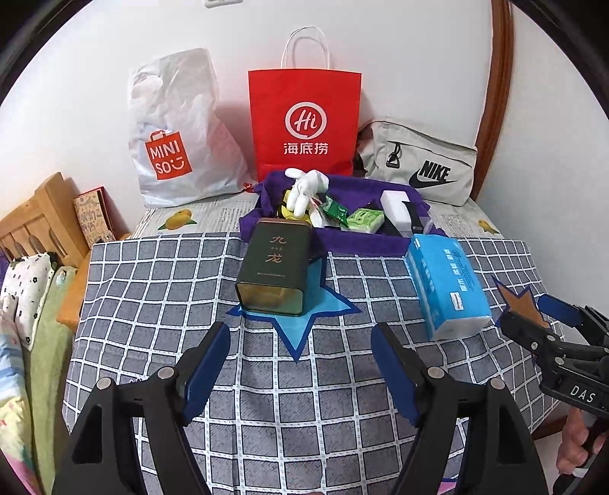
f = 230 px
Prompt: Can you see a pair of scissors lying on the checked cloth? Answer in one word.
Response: No

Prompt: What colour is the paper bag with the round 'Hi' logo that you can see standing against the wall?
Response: The paper bag is red.

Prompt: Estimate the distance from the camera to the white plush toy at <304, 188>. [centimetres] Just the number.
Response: 36.7

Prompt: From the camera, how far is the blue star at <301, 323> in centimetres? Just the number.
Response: 28.9

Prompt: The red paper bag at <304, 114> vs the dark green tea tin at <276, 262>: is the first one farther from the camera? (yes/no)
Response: yes

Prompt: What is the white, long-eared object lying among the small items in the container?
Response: A plush bunny toy.

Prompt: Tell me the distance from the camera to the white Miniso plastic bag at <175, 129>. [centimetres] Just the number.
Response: 32.3

